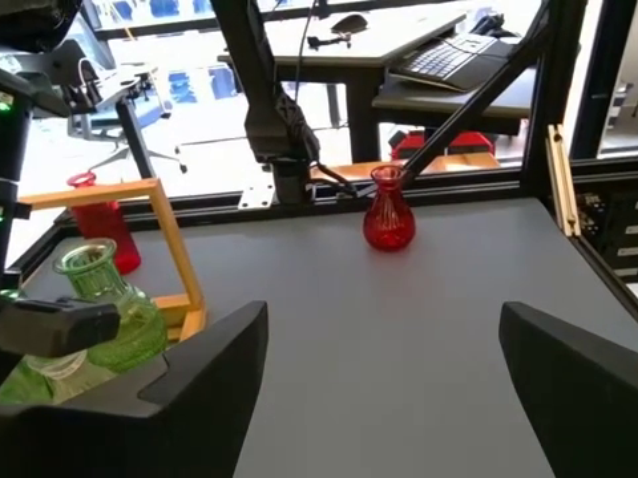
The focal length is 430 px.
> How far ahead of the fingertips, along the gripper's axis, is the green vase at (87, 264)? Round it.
Around 23 cm to go.
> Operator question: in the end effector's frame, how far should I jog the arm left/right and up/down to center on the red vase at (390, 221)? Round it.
Aligning the claw with the red vase at (390, 221) in the gripper's frame takes 5 cm to the right and 10 cm down.
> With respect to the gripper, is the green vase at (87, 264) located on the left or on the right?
The green vase at (87, 264)? left.
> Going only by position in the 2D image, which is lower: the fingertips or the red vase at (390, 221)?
In the 2D image, the fingertips appear lower than the red vase at (390, 221).
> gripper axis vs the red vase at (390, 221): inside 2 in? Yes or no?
No.
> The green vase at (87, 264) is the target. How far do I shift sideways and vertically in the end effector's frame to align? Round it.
Shift 22 cm to the left and 8 cm down.
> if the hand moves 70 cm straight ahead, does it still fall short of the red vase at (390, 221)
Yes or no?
No.
